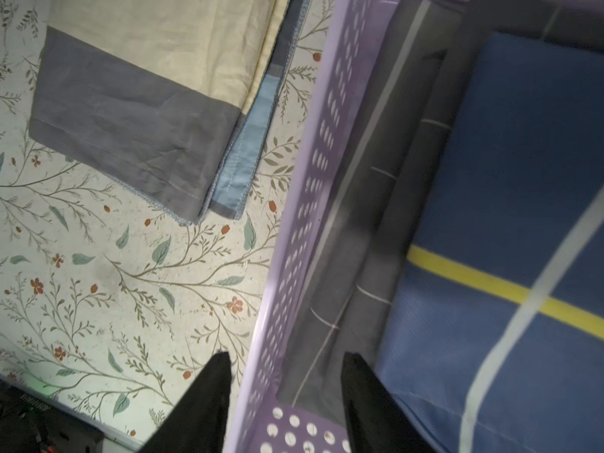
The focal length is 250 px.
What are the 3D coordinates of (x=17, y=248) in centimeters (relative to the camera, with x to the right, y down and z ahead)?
(-32.4, 2.4, 27.3)

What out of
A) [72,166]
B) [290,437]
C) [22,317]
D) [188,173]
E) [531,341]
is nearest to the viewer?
[531,341]

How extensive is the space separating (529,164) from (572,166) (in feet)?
0.05

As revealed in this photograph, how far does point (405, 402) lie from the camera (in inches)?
5.84

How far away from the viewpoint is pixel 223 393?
85mm

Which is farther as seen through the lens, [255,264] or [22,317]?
[22,317]

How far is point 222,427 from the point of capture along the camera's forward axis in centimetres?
8.4

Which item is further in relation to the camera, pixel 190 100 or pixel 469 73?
pixel 190 100

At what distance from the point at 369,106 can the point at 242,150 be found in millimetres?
108

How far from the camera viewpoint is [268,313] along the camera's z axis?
141 mm

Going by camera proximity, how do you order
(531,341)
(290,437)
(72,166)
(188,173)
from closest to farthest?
(531,341) → (290,437) → (188,173) → (72,166)

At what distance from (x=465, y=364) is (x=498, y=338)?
2.2 cm

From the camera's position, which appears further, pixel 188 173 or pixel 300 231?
pixel 188 173

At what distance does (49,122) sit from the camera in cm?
23.9

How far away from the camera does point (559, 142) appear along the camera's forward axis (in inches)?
4.85

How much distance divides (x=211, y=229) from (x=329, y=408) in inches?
6.28

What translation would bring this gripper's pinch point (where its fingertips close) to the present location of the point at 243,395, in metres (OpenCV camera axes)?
(-0.030, 0.042, 0.052)

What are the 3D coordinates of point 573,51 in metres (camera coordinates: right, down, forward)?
(0.121, -0.073, 0.118)

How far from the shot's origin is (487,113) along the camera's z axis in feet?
0.42

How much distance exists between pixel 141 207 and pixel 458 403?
281mm

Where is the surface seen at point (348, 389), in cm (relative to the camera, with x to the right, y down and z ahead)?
(1.6, 5.2, 8.8)

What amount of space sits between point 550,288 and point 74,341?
16.22 inches

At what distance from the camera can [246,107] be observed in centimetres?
20.8

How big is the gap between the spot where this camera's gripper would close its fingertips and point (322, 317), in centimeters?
8.3

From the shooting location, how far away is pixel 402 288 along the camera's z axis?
0.14m

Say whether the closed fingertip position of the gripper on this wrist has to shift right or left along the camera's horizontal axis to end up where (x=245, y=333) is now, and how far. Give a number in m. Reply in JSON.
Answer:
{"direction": "left", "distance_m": 0.049}

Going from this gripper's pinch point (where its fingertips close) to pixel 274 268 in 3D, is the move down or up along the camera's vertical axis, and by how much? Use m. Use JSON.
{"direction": "up", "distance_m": 0.028}
